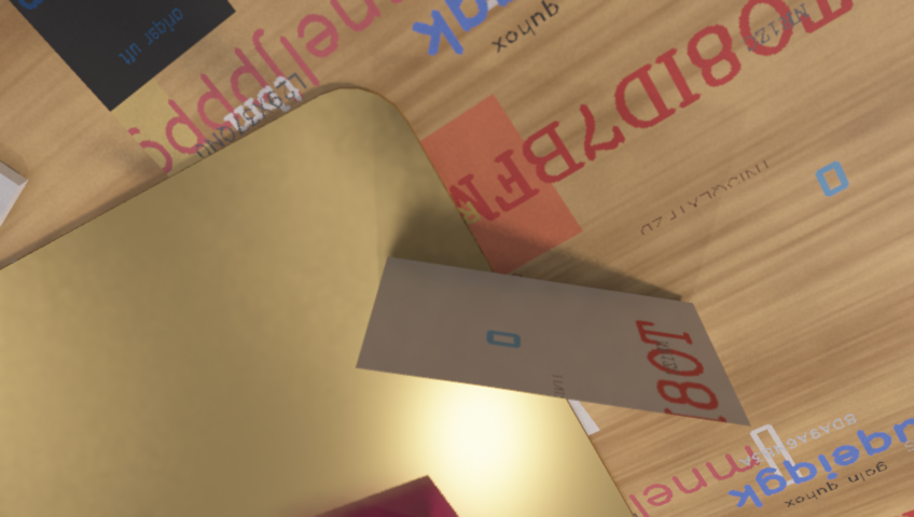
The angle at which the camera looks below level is 62°.
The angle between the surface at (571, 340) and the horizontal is 90°.
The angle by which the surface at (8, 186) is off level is 1°.
